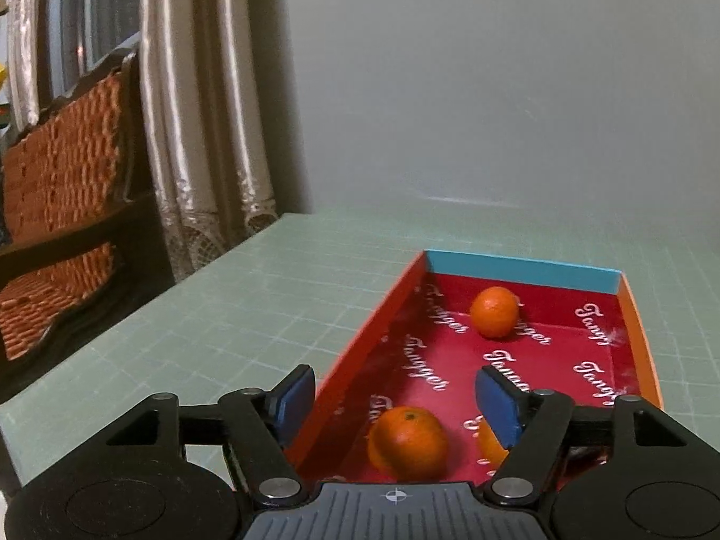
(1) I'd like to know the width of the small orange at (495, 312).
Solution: Roughly 3.7 centimeters
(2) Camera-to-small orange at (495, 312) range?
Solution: Roughly 29.2 centimeters
